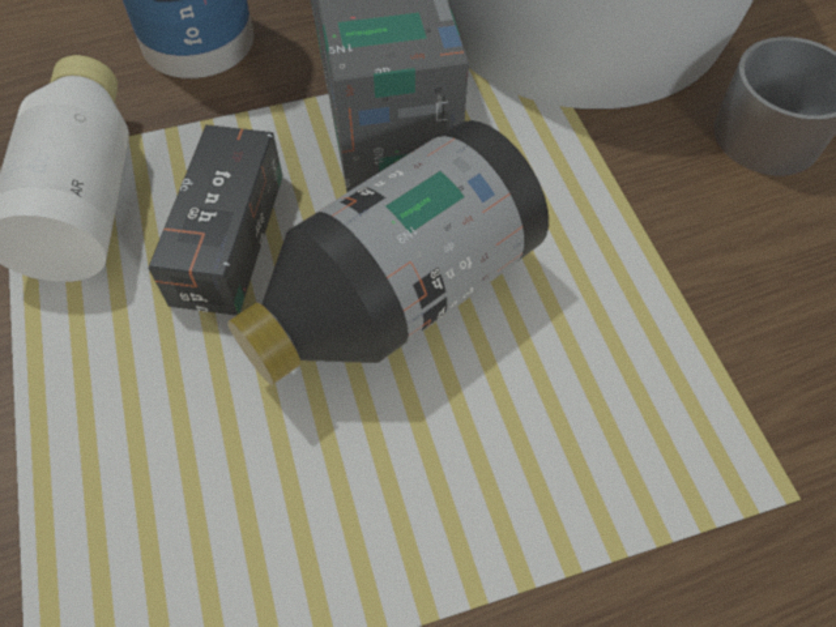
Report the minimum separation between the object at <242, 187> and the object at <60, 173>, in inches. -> 1.0
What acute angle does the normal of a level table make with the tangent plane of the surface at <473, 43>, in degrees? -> 8
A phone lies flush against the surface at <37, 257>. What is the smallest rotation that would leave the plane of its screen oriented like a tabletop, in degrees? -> 90
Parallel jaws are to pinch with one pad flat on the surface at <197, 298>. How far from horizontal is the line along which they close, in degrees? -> 0
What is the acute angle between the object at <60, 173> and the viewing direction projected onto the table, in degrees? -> 4
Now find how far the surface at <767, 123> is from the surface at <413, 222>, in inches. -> 7.5
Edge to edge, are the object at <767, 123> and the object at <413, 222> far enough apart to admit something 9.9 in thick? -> no
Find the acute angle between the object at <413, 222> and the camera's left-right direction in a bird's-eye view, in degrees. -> 40
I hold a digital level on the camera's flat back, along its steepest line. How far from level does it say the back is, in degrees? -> 31
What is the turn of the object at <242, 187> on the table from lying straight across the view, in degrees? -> 82
